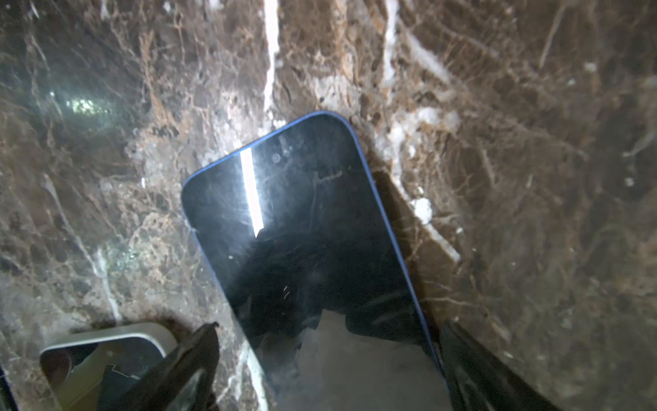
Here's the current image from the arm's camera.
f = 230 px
### Suppose I flip the picture like a mirror. Where does the blue-edged phone at (301,232) land relative to the white-edged phone at (106,351): right or left?
Left

### Should a gripper that must stay clear of the white-edged phone at (106,351) avoid moving left from the blue-edged phone at (301,232), as seen by the camera?
Yes

